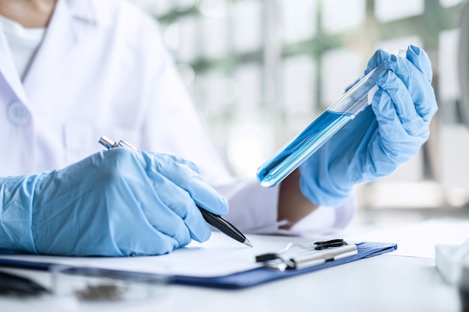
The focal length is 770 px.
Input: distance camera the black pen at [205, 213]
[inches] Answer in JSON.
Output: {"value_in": 23.6}
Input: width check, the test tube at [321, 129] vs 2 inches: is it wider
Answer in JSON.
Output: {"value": false}
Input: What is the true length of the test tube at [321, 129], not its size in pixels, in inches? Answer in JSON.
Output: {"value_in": 5.9}
